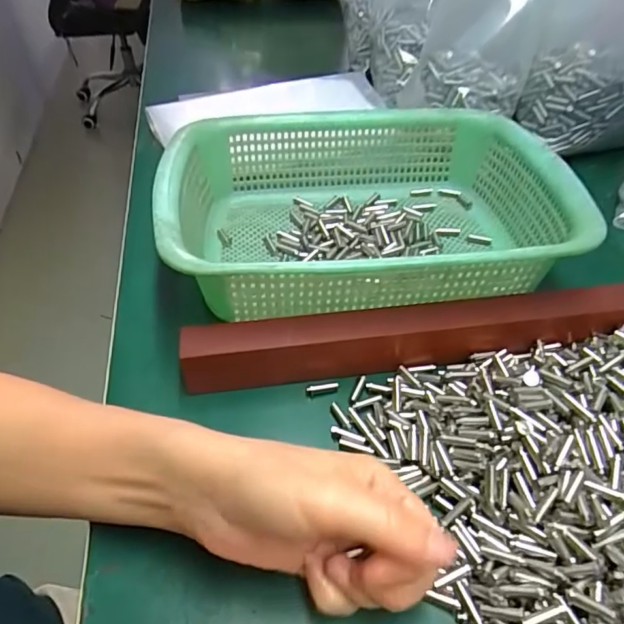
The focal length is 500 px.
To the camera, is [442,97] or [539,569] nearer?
[539,569]

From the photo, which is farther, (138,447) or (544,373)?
(544,373)

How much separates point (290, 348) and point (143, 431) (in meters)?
0.105

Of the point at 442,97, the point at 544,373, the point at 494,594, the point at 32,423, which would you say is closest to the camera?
the point at 494,594

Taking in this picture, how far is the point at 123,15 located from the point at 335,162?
203.5 cm

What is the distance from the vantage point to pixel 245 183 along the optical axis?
47.6 centimetres

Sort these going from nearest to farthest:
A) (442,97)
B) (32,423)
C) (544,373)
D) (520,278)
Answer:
1. (32,423)
2. (544,373)
3. (520,278)
4. (442,97)

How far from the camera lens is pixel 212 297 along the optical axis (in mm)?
331

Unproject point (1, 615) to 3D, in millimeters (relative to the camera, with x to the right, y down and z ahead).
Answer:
(-214, 209, 338)

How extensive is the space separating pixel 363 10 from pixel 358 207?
1.302ft

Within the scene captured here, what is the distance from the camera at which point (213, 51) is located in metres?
1.091

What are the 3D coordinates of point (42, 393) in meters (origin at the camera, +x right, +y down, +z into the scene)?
(-0.147, 0.045, 0.271)

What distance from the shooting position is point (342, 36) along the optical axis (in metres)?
0.994

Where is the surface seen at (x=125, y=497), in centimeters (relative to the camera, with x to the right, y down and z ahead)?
(-8.7, 8.7, 23.2)

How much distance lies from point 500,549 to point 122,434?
0.626 feet

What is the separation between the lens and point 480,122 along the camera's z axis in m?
0.451

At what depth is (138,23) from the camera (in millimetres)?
2048

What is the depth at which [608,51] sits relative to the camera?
1.699ft

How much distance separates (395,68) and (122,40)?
2018mm

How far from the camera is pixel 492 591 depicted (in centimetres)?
22.4

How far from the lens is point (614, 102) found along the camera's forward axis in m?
0.508

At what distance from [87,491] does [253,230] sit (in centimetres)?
26.8

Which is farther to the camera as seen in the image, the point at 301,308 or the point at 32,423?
the point at 301,308
